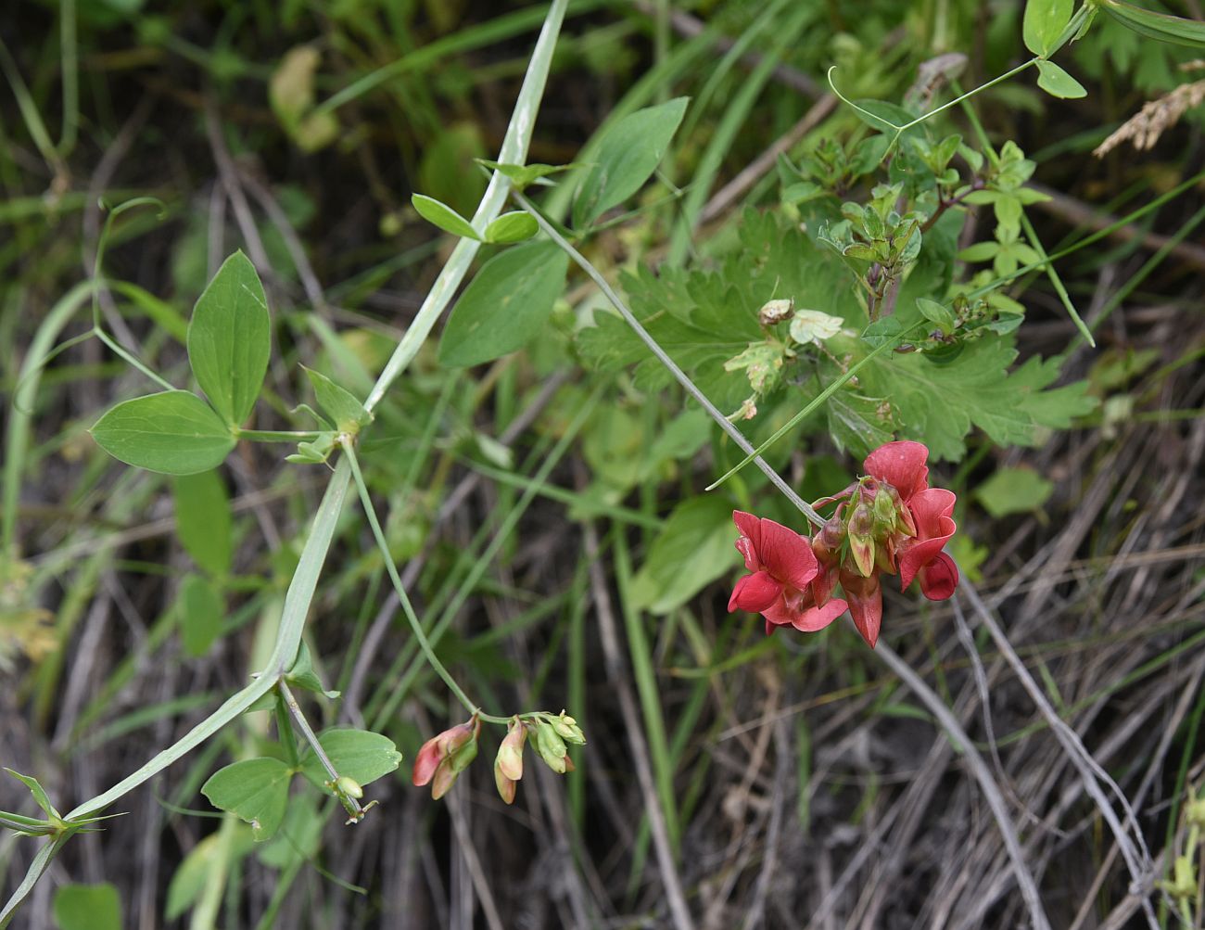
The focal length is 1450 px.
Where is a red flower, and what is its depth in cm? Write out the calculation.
Pixel: (779, 576)
Endpoints: (738, 511), (814, 631)
Span in the image = sqrt((814 - 738)^2 + (631 - 511)^2) = 142 px
Physical span: about 2.6 cm
Distance from the camera = focal length * physical span / span in the image = 1450 * 2.6 / 142 = 26.5 cm
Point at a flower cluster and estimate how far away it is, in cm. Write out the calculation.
Pixel: (851, 548)
Endpoints: (728, 608), (952, 495)
Span in the image = sqrt((952 - 728)^2 + (608 - 495)^2) = 251 px
Physical span: about 4.5 cm
Distance from the camera = focal length * physical span / span in the image = 1450 * 4.5 / 251 = 26.0 cm
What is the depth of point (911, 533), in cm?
25.8
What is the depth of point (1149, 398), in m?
0.41
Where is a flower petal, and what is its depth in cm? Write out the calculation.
Pixel: (927, 531)
Endpoints: (903, 589), (944, 488)
Span in the image = sqrt((944 - 903)^2 + (589 - 488)^2) = 109 px
Physical span: about 2.0 cm
Distance from the camera = focal length * physical span / span in the image = 1450 * 2.0 / 109 = 26.6 cm
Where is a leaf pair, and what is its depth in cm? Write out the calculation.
Pixel: (543, 264)
Endpoints: (440, 361), (678, 97)
Span in the image = sqrt((678 - 440)^2 + (361 - 97)^2) = 355 px
Physical span: about 7.9 cm
Distance from the camera = focal length * physical span / span in the image = 1450 * 7.9 / 355 = 32.3 cm
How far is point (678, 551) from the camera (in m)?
0.38
